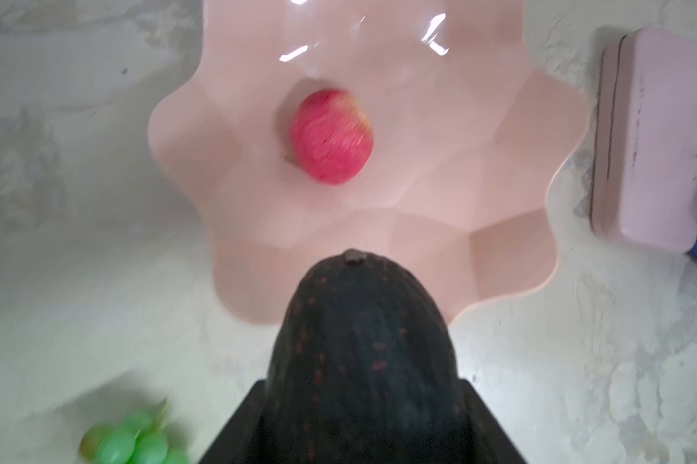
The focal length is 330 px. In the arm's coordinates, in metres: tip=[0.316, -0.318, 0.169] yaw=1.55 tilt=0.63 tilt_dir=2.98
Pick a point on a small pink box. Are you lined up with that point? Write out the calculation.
Small pink box: at (649, 139)
Where the gripper would land if lowered straight down: (358, 402)
Gap right in the image ≈ 0.235 m
Gap up in the image ≈ 0.124 m
Image right, in the arm's axes = (cos(yaw), sin(yaw)) = (cos(1.55), sin(1.55)) = (0.021, 1.000)
Image up, in the arm's axes = (-sin(yaw), cos(yaw)) = (-1.000, 0.021)
Move = gap right · image right + gap up · image up = 0.235 · (0.021, 1.000) + 0.124 · (-1.000, 0.021) = (-0.119, 0.238) m
Goal = tip + move = (0.316, -0.318) + (-0.119, 0.238) = (0.197, -0.080) m
Length of the move = √((-0.119)² + 0.238²) = 0.266 m
Lined up (within 0.02 m)? 0.266 ≥ 0.02, so no
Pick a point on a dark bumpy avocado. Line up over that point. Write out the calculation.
Dark bumpy avocado: at (355, 330)
Where the gripper would land if lowered straight down: (358, 402)
Gap right in the image ≈ -0.003 m
Gap up in the image ≈ 0.022 m
Image right, in the arm's axes = (cos(yaw), sin(yaw)) = (cos(1.55), sin(1.55)) = (0.021, 1.000)
Image up, in the arm's axes = (-sin(yaw), cos(yaw)) = (-1.000, 0.021)
Move = gap right · image right + gap up · image up = -0.003 · (0.021, 1.000) + 0.022 · (-1.000, 0.021) = (-0.022, -0.003) m
Goal = tip + move = (0.316, -0.318) + (-0.022, -0.003) = (0.294, -0.321) m
Length of the move = √((-0.022)² + (-0.003)²) = 0.022 m
Already lined up (within 0.02 m)? 0.022 ≥ 0.02, so no
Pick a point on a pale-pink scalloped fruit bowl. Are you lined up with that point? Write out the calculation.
Pale-pink scalloped fruit bowl: at (484, 139)
Where the gripper would land if lowered straight down: (358, 402)
Gap right in the image ≈ 0.107 m
Gap up in the image ≈ 0.122 m
Image right, in the arm's axes = (cos(yaw), sin(yaw)) = (cos(1.55), sin(1.55)) = (0.021, 1.000)
Image up, in the arm's axes = (-sin(yaw), cos(yaw)) = (-1.000, 0.021)
Move = gap right · image right + gap up · image up = 0.107 · (0.021, 1.000) + 0.122 · (-1.000, 0.021) = (-0.120, 0.110) m
Goal = tip + move = (0.316, -0.318) + (-0.120, 0.110) = (0.196, -0.208) m
Length of the move = √((-0.120)² + 0.110²) = 0.163 m
Lined up (within 0.02 m)? 0.163 ≥ 0.02, so no
